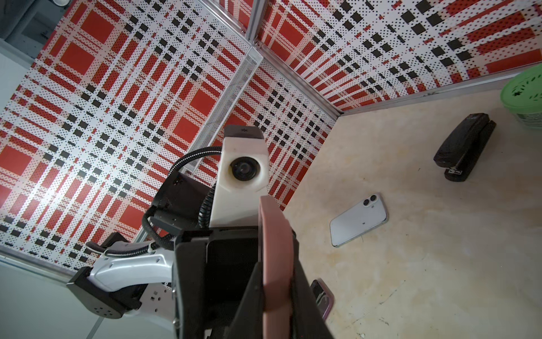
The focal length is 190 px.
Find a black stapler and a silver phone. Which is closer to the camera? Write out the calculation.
Black stapler: pixel (466, 146), depth ≈ 29.2 cm
Silver phone: pixel (360, 218), depth ≈ 42.9 cm
Compare the depths: 29.2 < 42.9
Closer to the camera: black stapler
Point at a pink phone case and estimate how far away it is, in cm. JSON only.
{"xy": [276, 249], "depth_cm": 7.8}
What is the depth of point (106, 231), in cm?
68.3
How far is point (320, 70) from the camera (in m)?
0.671
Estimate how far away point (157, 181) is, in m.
0.706
